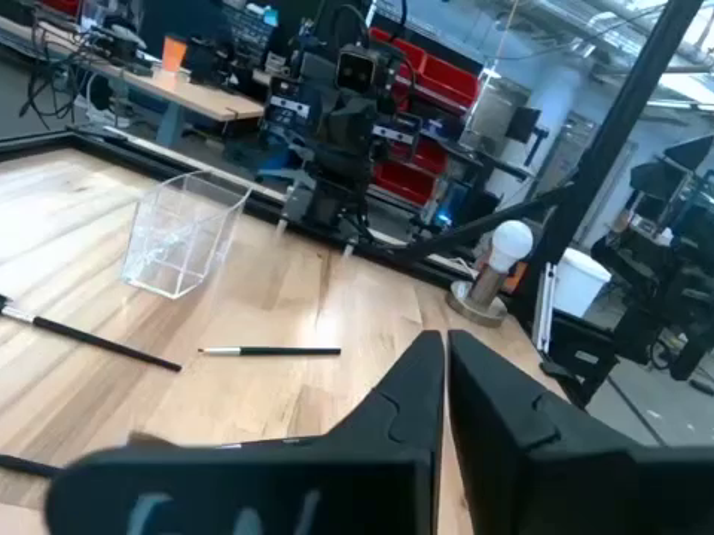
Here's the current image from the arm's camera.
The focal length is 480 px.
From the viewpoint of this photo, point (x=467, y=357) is 0.087 metres away.
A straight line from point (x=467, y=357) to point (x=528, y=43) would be 4.690 metres long.
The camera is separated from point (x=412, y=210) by 4.040 metres.
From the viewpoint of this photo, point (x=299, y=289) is 0.577 metres away.
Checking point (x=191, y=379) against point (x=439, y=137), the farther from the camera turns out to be point (x=439, y=137).
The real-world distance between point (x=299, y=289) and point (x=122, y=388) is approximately 0.263 metres.
